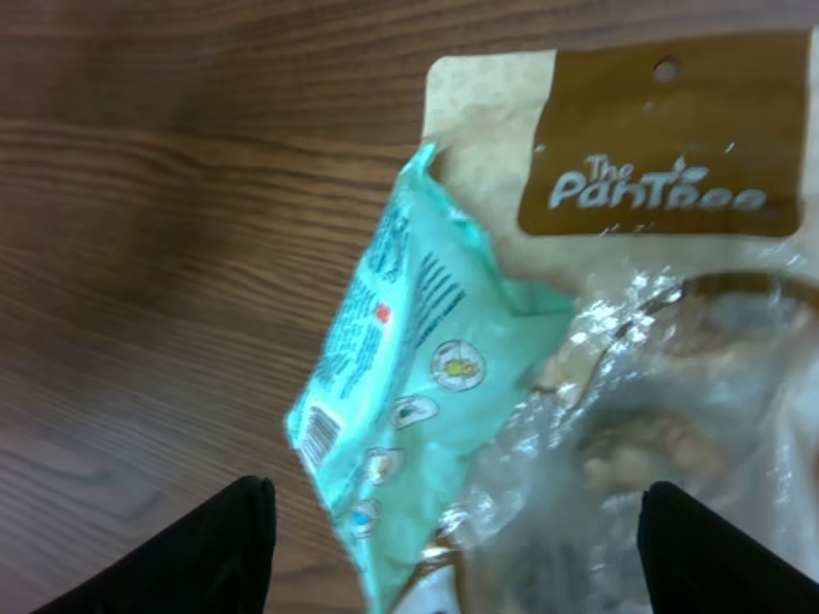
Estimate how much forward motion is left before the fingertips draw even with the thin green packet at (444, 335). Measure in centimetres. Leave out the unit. 4.2
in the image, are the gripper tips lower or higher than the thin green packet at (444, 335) lower
